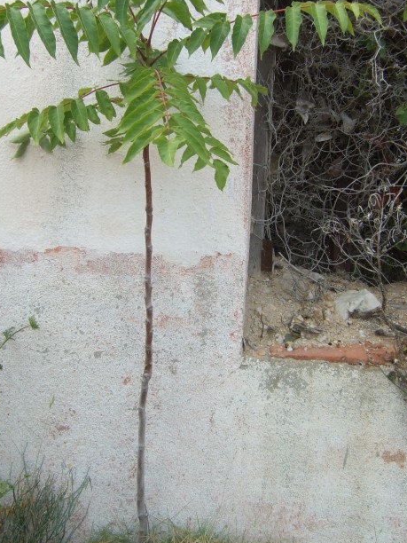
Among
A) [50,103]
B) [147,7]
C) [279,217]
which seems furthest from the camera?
[279,217]

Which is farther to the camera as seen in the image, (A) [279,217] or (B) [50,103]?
(A) [279,217]

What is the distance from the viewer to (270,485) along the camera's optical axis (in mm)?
3007

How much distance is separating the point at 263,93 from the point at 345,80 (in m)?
0.60

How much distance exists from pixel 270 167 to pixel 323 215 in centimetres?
35

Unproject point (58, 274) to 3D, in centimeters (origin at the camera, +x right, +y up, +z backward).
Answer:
(-60, -1, -291)

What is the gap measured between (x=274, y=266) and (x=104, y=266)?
2.98 ft

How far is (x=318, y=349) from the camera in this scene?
297cm

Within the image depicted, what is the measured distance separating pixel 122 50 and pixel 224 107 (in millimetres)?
548

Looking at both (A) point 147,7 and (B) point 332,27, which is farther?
(B) point 332,27

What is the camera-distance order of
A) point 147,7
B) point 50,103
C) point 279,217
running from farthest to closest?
1. point 279,217
2. point 50,103
3. point 147,7

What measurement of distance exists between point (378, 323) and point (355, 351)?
0.24 metres

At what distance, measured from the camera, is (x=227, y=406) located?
9.72ft

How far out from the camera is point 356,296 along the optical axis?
3207 millimetres

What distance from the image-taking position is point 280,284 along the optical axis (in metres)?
3.34

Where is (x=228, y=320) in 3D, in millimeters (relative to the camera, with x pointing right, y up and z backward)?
(102, -201, -2918)

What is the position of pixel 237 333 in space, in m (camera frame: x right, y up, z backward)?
(0.14, -0.25, -2.92)

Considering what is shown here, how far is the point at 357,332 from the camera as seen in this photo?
3085 millimetres

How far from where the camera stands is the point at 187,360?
2950 millimetres

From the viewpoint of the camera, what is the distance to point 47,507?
2898 mm

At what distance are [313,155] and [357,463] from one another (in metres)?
1.38

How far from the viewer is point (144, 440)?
295 centimetres
